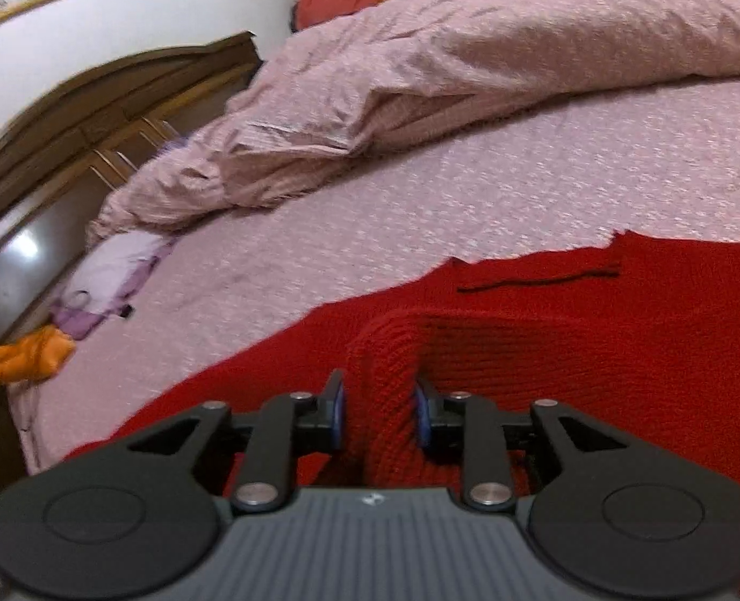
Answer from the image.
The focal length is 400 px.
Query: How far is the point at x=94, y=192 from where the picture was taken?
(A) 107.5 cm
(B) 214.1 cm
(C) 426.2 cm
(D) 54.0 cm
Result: (A) 107.5 cm
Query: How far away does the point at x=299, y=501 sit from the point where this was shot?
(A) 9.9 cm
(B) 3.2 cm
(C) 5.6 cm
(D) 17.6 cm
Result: (C) 5.6 cm
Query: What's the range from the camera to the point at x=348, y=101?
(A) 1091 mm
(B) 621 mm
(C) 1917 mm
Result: (B) 621 mm
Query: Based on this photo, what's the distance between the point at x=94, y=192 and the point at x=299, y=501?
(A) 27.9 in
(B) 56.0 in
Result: (B) 56.0 in
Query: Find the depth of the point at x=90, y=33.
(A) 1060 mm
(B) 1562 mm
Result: (A) 1060 mm
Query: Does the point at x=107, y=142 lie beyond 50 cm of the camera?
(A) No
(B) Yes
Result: (B) Yes
